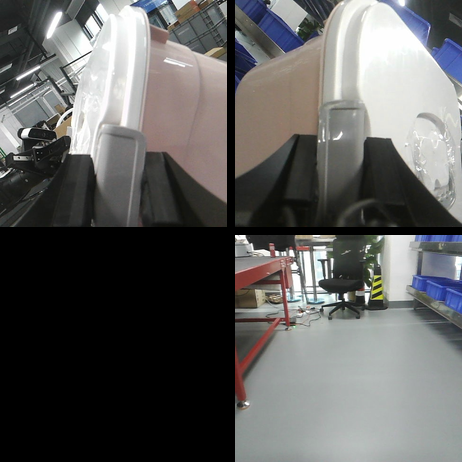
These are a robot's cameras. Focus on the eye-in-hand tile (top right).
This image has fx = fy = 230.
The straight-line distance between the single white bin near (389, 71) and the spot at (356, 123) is 5 centimetres.
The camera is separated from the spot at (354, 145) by 11 centimetres.
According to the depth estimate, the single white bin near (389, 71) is 15 centimetres from the camera.
